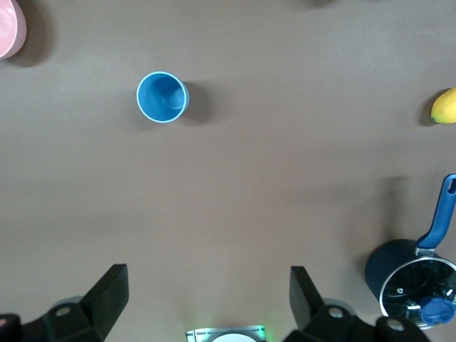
Prompt: can u tell if the bright cup at (162,94) is left or right of gripper
Response: Looks like left.

Prompt: i need the depth for the bright cup at (162,94)
Response: 52.7 centimetres.

